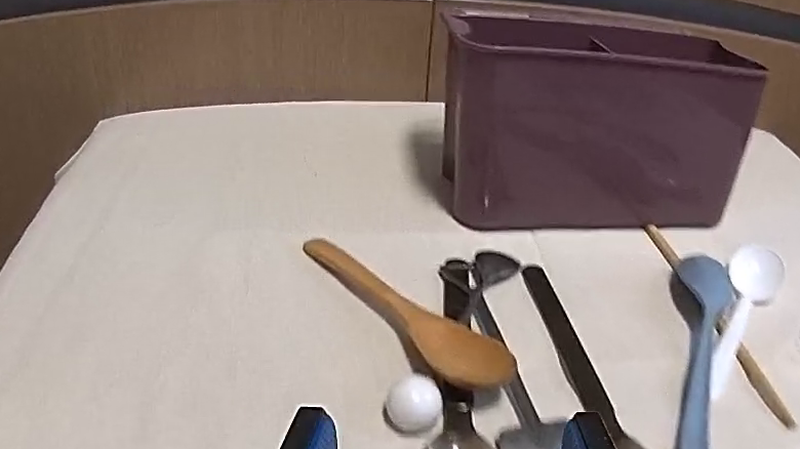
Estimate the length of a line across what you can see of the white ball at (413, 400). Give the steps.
Actual size: about 2.4 cm
Opposite edges: (411, 435), (415, 373)
Size in the image = sqrt((415 - 411)^2 + (435 - 373)^2) = 62 px
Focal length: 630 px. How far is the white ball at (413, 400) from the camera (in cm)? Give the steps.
Depth = focal length * actual size / size in the image = 630 * 2.4 / 62 = 24.4 cm
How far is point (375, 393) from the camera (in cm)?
25.5
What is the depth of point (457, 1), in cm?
45.0
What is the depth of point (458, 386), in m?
0.26
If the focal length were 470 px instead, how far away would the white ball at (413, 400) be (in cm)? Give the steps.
Depth = focal length * actual size / size in the image = 470 * 2.4 / 62 = 18.2 cm
